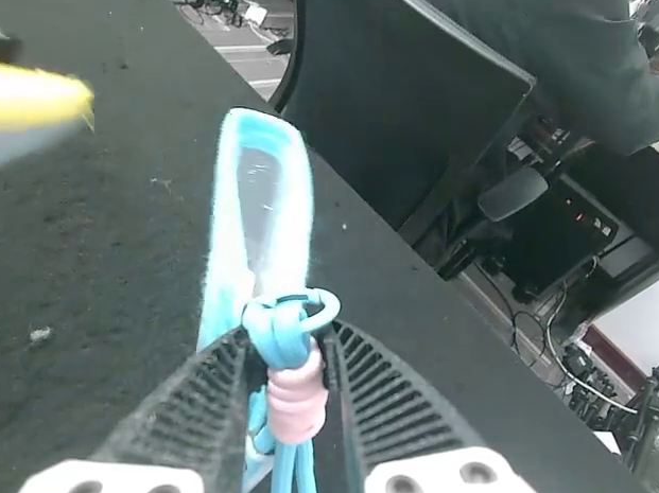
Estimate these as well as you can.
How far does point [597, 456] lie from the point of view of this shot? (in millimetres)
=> Maybe 443 millimetres.
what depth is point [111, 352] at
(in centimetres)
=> The depth is 32.6 centimetres.
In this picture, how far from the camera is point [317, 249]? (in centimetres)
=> About 45.8 centimetres from the camera.
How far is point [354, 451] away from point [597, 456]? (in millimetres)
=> ~458 millimetres
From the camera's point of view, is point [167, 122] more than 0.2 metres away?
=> yes
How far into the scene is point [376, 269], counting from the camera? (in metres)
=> The depth is 0.473 metres.
